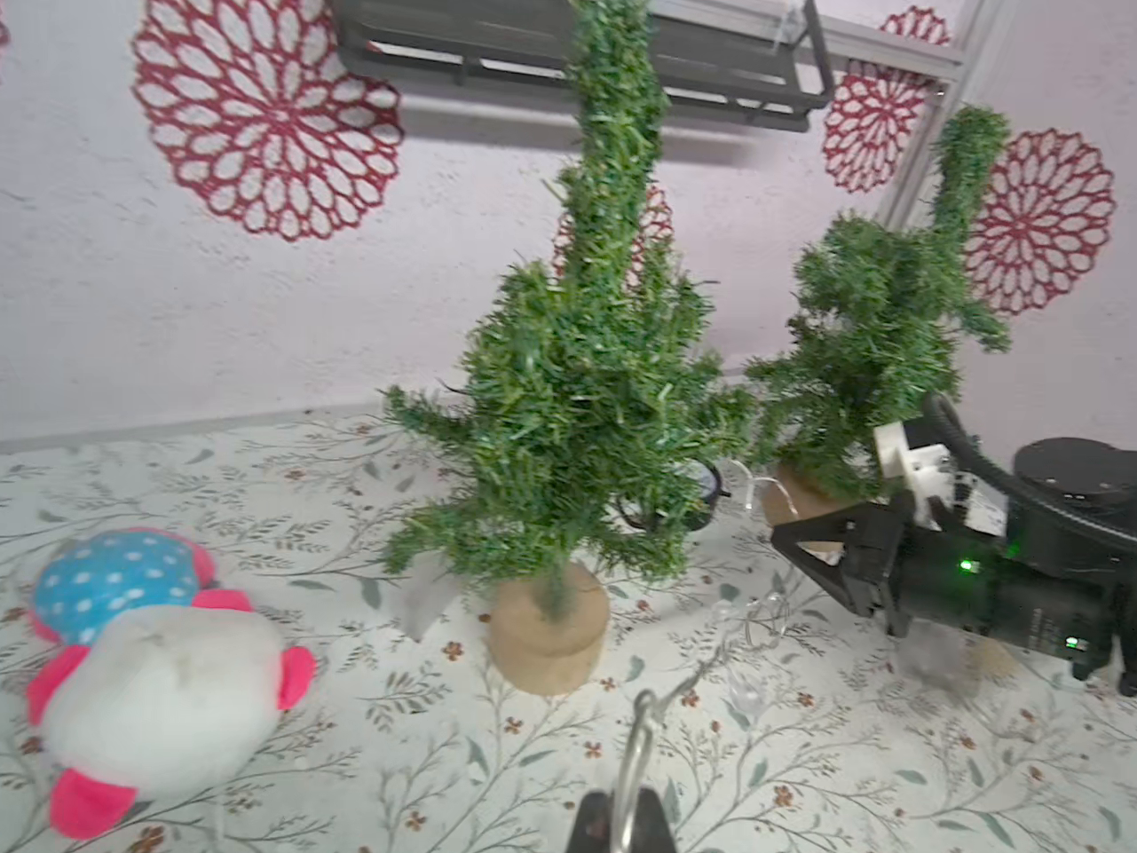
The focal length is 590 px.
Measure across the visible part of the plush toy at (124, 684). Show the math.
Actual span ~ 17.4 cm
Opposite edges: (33, 596), (224, 780)
Span in pixels = sqrt((224 - 33)**2 + (780 - 596)**2) = 265 px
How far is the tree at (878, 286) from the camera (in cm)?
50.5
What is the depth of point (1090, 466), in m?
0.306
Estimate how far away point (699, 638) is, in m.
0.525
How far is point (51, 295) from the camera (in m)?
0.541
